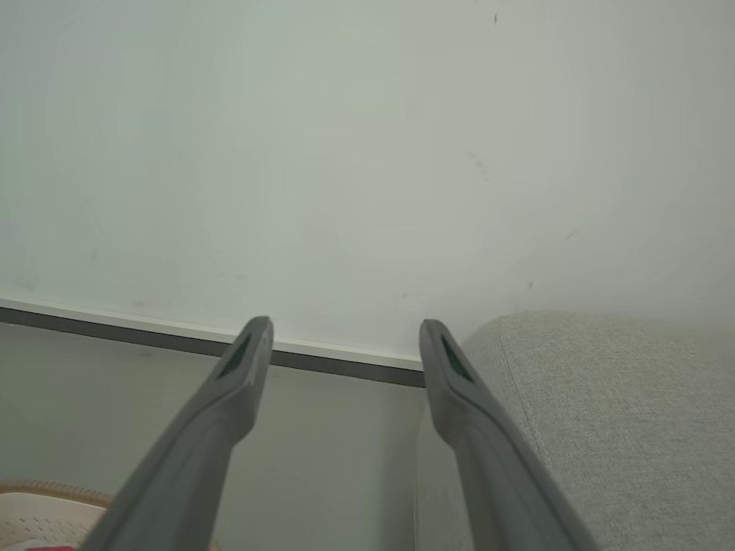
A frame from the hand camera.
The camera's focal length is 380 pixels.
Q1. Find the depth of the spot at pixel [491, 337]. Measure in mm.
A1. 368

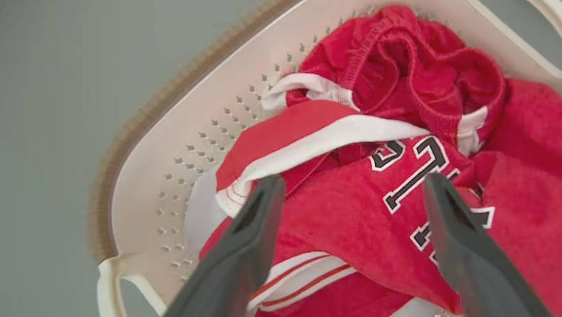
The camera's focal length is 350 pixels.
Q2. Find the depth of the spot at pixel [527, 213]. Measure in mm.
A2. 157

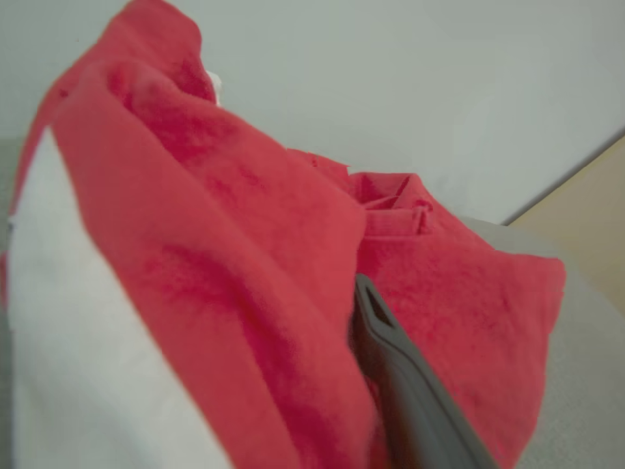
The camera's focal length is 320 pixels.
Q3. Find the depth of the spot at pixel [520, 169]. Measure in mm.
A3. 788

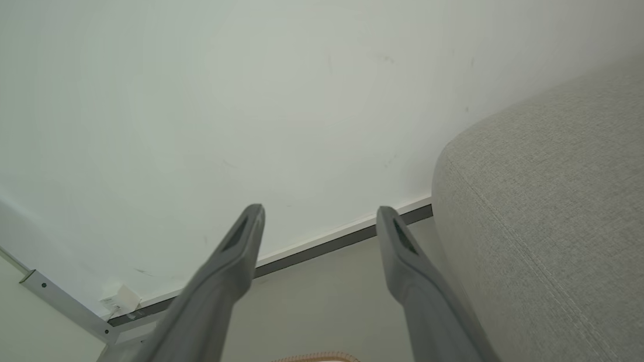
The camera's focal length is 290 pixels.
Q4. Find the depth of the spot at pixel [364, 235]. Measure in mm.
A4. 806

